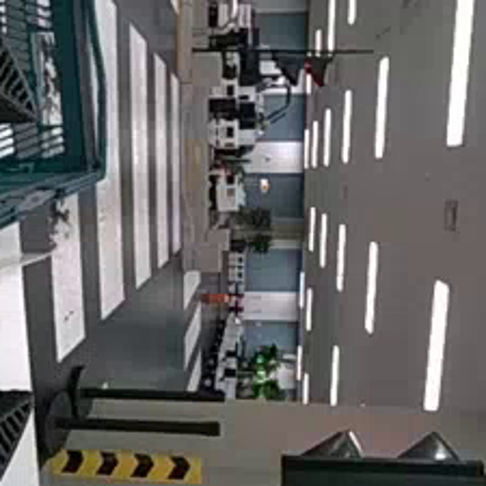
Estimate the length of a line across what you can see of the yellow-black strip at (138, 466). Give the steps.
Real span ≈ 81.4 cm
Edge pixels: (48, 462), (201, 470)
Span in the image = sqrt((201 - 48)^2 + (470 - 462)^2) = 153 px
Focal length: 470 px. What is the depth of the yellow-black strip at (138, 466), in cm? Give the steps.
Distance = focal length * real span / span in the image = 470 * 81.4 / 153 = 250.1 cm
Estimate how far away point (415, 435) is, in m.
2.685
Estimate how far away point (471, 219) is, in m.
3.535
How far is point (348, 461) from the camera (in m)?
1.670
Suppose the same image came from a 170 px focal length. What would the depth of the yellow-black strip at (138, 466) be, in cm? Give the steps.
Distance = focal length * real span / span in the image = 170 * 81.4 / 153 = 90.4 cm
